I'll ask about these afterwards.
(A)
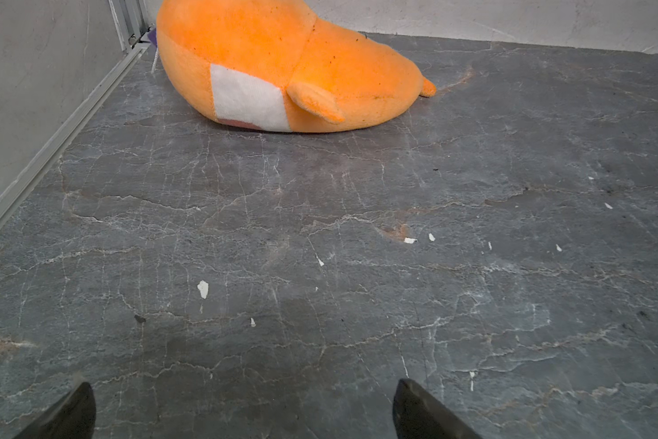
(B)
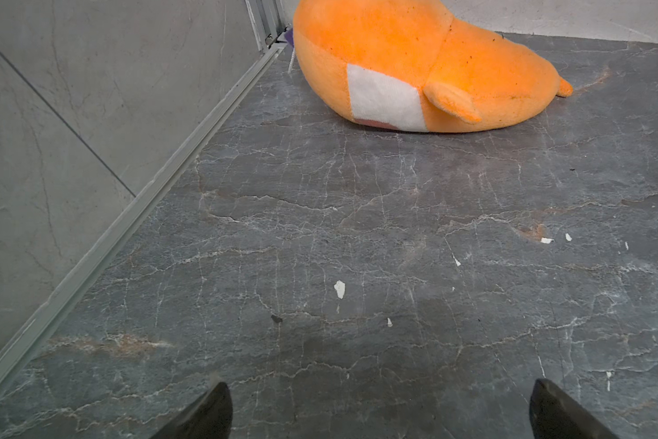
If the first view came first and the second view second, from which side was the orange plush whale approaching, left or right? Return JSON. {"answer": "left"}
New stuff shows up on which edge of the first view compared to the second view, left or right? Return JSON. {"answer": "right"}
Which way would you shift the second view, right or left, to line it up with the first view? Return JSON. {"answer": "left"}
